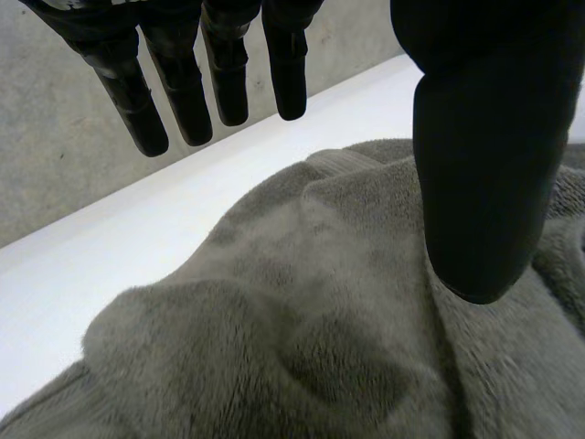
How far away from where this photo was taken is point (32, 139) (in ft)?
2.030

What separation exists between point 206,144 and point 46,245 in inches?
13.87

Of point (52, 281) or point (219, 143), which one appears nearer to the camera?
point (52, 281)

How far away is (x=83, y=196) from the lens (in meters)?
0.681

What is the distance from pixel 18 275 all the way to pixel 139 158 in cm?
30.7

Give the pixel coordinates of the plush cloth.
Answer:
(302, 320)

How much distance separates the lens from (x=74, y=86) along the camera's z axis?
24.78 inches

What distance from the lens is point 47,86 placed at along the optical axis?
0.611 m

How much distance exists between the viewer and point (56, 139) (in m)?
0.636

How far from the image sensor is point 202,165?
682mm

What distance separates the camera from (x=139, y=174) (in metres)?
0.722

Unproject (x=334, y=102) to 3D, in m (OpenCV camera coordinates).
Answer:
(0.091, -0.267, 0.798)

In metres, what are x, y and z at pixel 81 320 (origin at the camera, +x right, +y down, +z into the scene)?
(-0.215, 0.100, 0.362)

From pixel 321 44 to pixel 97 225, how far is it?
64.6cm

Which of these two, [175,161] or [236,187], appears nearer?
[236,187]

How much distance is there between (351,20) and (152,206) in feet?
2.228

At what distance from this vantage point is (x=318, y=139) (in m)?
0.637

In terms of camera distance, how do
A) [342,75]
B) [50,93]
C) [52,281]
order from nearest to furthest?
[52,281] < [50,93] < [342,75]
